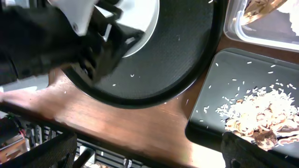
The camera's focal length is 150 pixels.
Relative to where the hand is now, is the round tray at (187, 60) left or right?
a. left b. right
b. right
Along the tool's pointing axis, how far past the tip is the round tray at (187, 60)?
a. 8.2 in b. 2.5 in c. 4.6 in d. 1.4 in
a. 8.2 in
